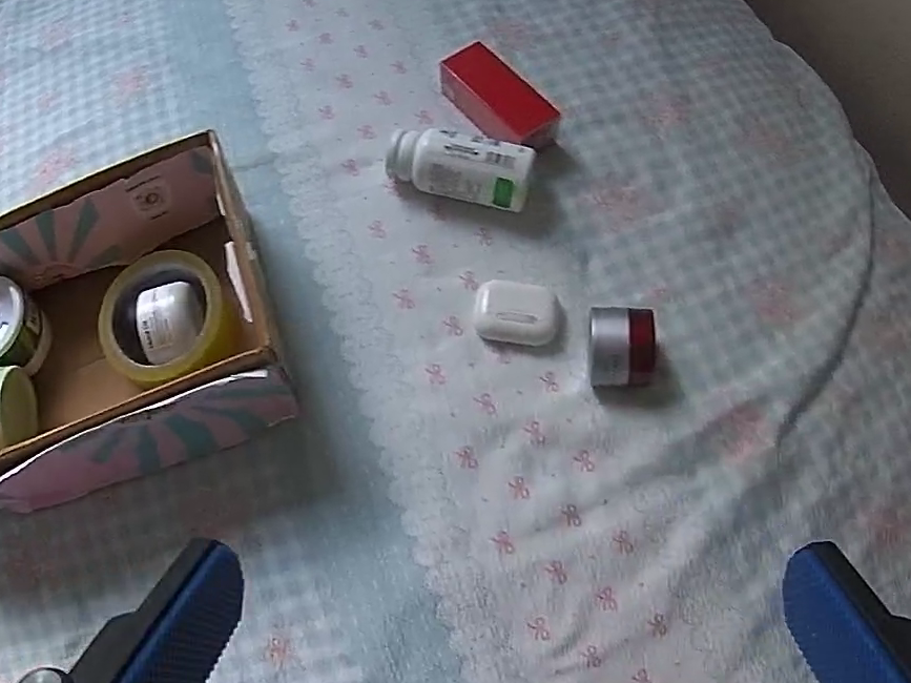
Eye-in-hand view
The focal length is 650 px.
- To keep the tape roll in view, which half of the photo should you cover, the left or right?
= right
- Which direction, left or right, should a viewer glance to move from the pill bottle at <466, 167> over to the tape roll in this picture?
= left
